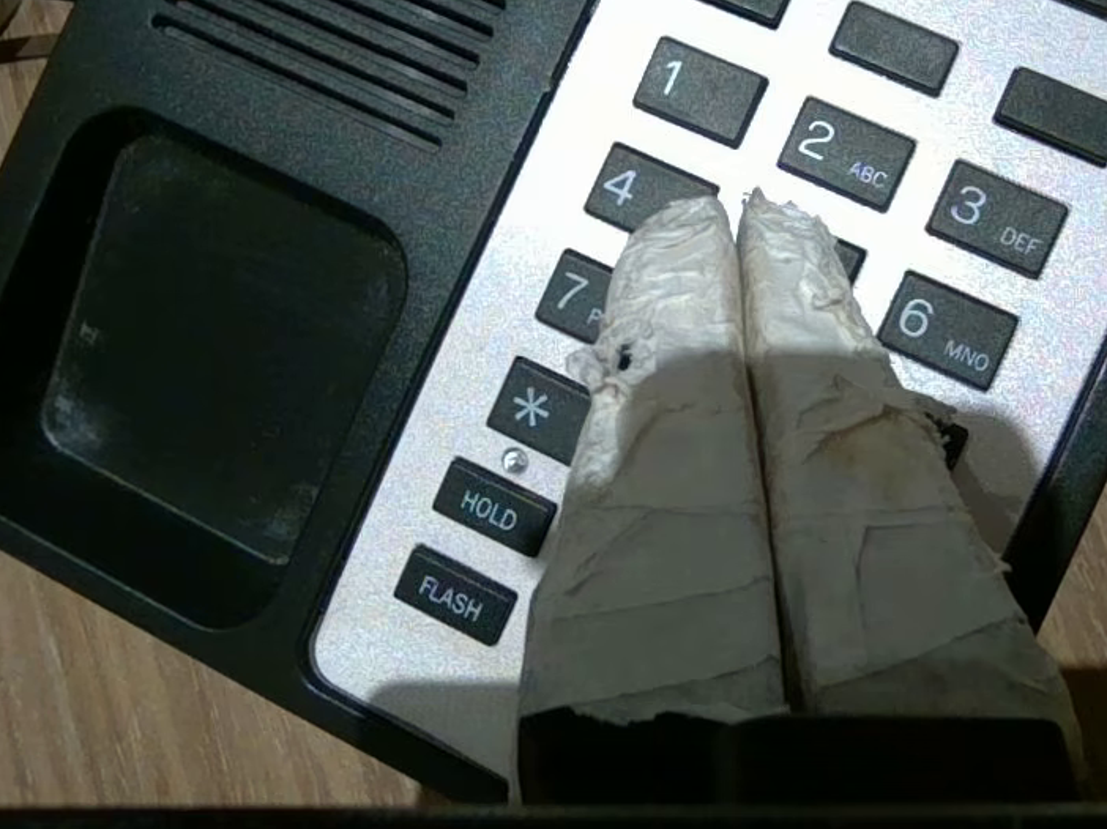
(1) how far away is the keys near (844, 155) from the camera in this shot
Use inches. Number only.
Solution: 4.9
